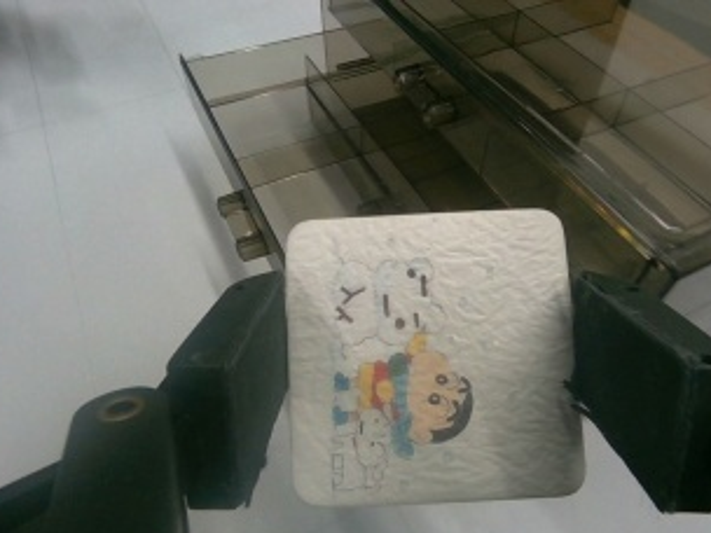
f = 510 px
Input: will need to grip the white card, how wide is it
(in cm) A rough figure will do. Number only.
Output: 5
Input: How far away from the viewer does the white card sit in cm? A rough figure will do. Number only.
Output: 9
